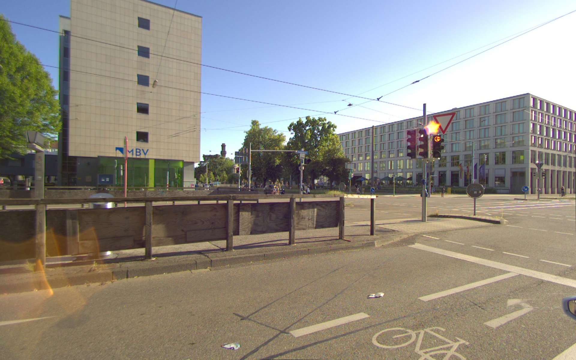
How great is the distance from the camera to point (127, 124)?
3495 centimetres

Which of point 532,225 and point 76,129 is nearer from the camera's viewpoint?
point 532,225

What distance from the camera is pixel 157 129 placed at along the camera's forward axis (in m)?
36.6

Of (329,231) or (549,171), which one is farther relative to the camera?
(549,171)

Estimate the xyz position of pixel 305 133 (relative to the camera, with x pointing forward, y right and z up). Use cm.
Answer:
(6344, 335, 1016)

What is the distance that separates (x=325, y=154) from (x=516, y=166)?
1947 inches

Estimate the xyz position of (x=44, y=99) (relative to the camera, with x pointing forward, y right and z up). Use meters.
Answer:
(27.27, -22.65, 7.31)

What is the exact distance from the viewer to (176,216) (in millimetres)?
5286

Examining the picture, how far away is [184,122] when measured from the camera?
38.2m

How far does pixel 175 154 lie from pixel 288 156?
3623 cm

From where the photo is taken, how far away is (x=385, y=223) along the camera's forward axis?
10.3 metres

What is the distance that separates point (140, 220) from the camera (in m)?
5.02

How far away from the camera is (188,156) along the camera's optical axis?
38.4 metres

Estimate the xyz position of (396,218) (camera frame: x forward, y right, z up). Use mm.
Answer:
(11867, 4259, -1390)

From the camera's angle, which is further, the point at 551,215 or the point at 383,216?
the point at 551,215

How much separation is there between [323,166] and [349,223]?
5173 centimetres

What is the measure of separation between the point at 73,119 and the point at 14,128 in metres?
8.28

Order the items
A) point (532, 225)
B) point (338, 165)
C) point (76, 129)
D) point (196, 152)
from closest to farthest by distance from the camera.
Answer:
point (532, 225) < point (76, 129) < point (196, 152) < point (338, 165)

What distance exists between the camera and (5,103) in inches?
896

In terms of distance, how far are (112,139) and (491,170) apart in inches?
3295

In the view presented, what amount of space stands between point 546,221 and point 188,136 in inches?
1427

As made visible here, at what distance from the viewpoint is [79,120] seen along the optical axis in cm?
3259

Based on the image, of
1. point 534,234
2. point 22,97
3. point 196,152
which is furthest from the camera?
point 196,152
